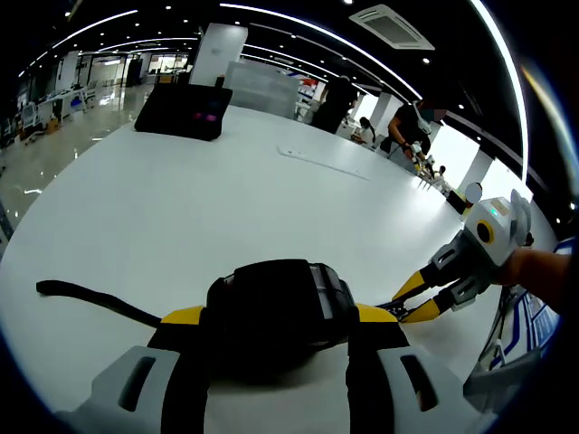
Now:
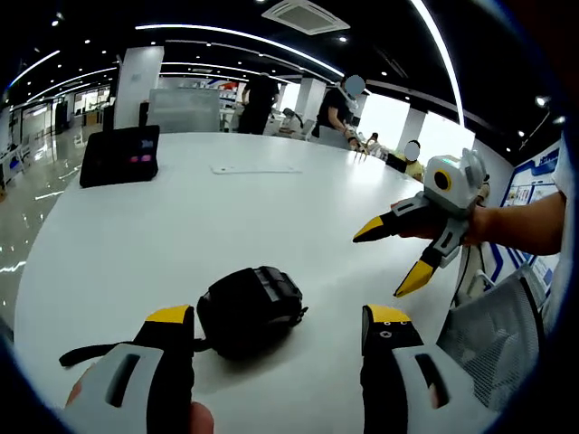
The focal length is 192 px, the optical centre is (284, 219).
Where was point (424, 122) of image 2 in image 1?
[490, 168]
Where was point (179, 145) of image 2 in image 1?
[248, 118]
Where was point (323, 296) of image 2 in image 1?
hidden
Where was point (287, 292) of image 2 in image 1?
[345, 309]
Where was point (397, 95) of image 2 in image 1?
[470, 133]
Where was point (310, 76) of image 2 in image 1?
[389, 91]
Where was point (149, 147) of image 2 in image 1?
[217, 108]
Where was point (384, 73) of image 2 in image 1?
[460, 106]
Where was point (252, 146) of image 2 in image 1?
[321, 140]
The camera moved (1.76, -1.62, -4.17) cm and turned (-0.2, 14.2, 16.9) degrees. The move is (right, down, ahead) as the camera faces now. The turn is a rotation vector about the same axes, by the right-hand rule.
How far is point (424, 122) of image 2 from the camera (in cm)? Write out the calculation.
In image 1: (490, 168)
Lens distortion: too large to triangulate
Depth by eye ≈ 365.8 cm
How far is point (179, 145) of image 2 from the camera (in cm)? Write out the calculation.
In image 1: (248, 118)
Lens distortion: too large to triangulate
Depth by eye ≈ 65.0 cm
